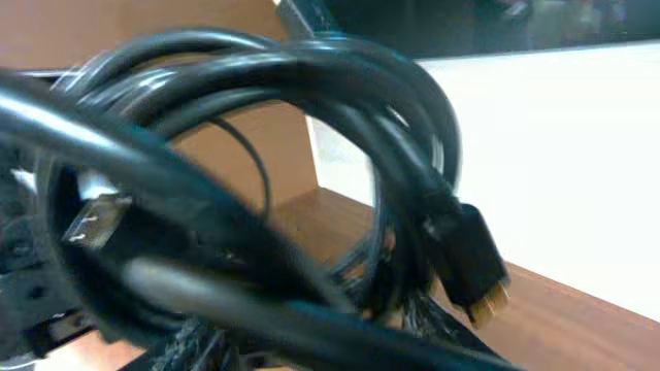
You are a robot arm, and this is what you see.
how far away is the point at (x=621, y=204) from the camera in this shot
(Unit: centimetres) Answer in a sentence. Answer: The camera is separated from the point at (x=621, y=204) by 48.5cm.
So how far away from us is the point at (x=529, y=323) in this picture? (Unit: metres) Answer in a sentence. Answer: The point at (x=529, y=323) appears at a camera distance of 0.529m.
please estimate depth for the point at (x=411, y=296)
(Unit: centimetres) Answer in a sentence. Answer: The depth of the point at (x=411, y=296) is 8.8cm.
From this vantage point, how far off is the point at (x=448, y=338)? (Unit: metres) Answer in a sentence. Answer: Looking through the camera, the point at (x=448, y=338) is about 0.066m away.
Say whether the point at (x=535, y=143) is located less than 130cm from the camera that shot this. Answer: yes
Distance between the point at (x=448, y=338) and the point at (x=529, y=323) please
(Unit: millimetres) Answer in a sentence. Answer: The point at (x=448, y=338) and the point at (x=529, y=323) are 583mm apart.
